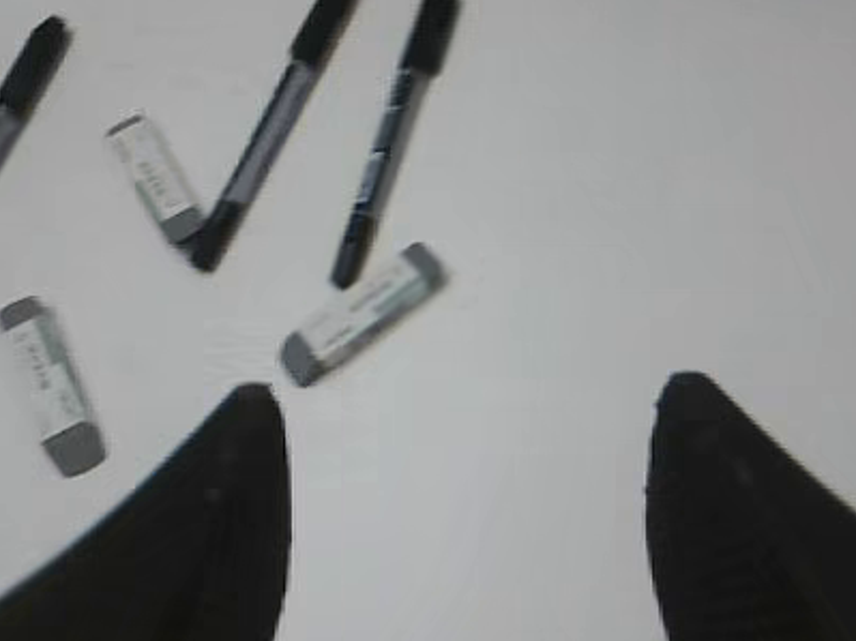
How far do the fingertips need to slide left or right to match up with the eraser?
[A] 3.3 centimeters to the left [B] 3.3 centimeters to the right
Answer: [A]
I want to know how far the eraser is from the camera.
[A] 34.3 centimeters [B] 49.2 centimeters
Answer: [A]
